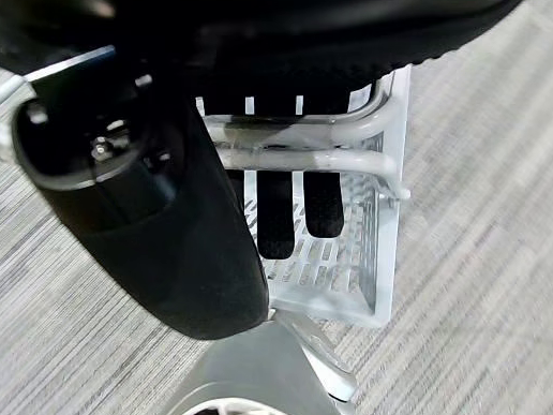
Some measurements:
Please determine whether the spot at x=15, y=335 is closer to the camera than the spot at x=326, y=65.
Answer: No.
Please determine whether the spot at x=69, y=296 is closer to the camera than the spot at x=15, y=54.
Answer: No.
Calculate the distance from the spot at x=69, y=296 to the spot at x=15, y=335. [cm] Round it. Spell it out.
Answer: Twelve centimetres.
